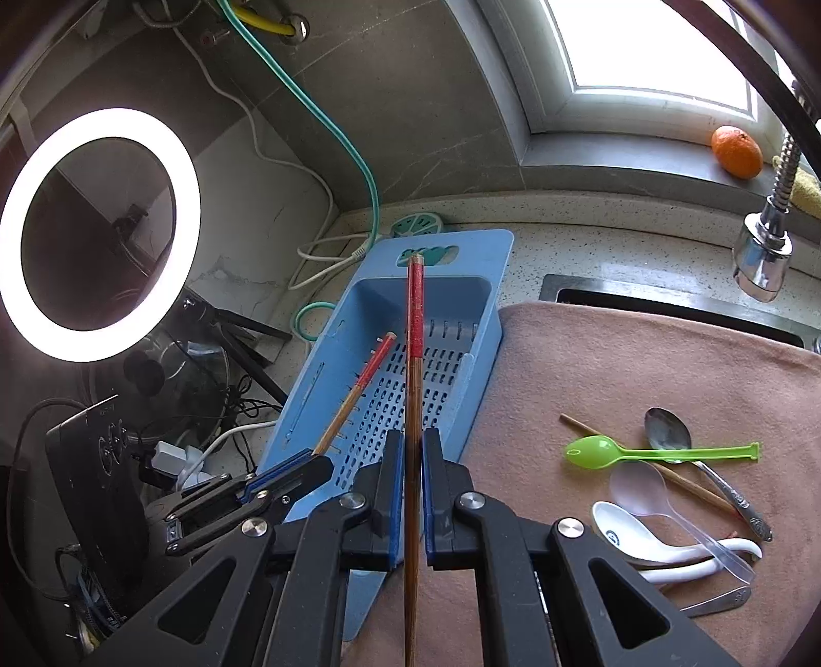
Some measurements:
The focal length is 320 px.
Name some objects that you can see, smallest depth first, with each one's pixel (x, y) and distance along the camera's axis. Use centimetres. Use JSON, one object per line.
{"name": "white ceramic spoon", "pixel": [625, 531], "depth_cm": 15.2}
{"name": "clear plastic spoon", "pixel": [636, 486], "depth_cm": 17.0}
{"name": "green plastic spoon", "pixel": [594, 452], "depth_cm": 18.9}
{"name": "blue plastic basket", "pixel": [463, 332], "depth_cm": 34.0}

